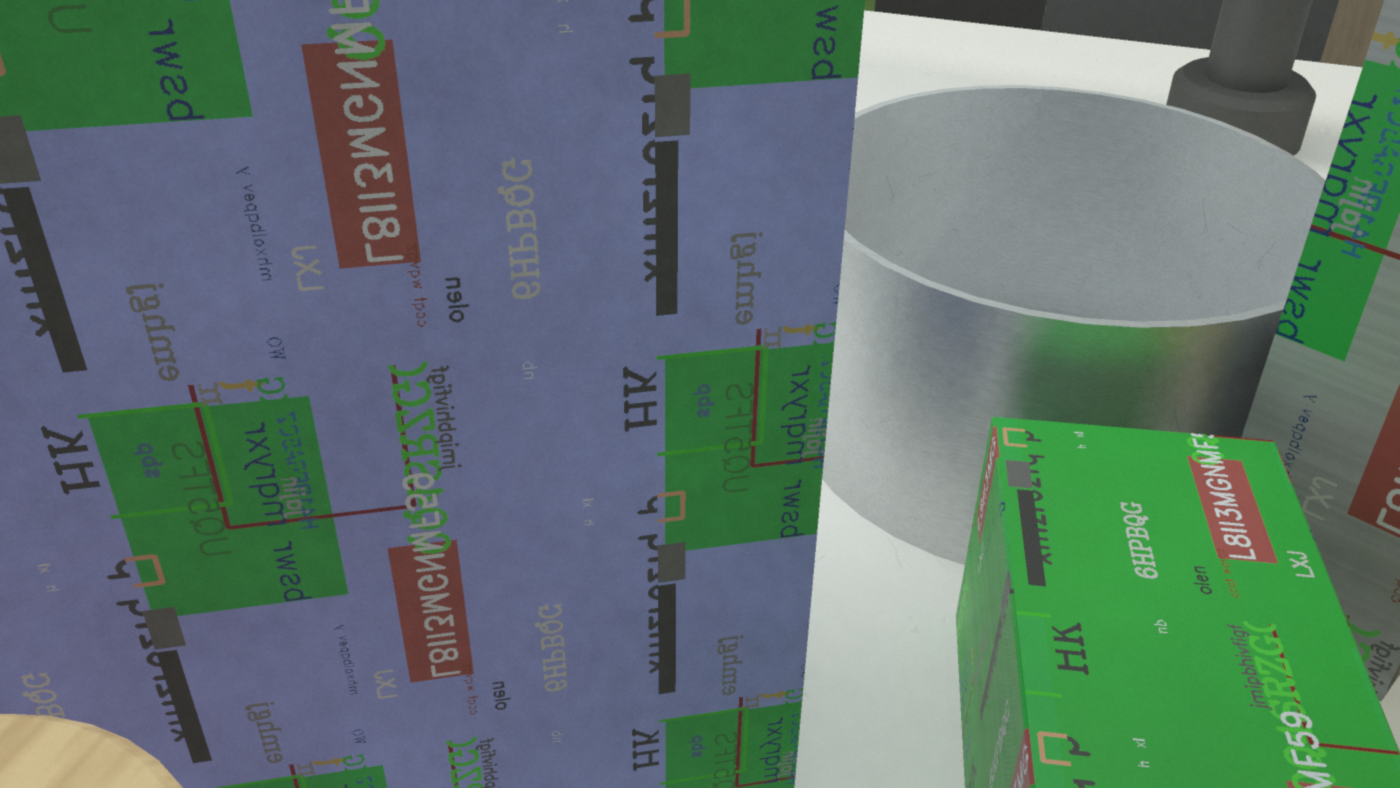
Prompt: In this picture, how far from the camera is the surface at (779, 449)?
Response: Somewhere near 10.0 inches.

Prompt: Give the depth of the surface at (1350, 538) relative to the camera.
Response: 13.4 inches from the camera.

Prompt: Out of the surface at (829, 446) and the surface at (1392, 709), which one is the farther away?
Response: The surface at (829, 446) is further away.

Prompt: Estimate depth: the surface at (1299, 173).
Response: Roughly 16.5 inches from the viewpoint.

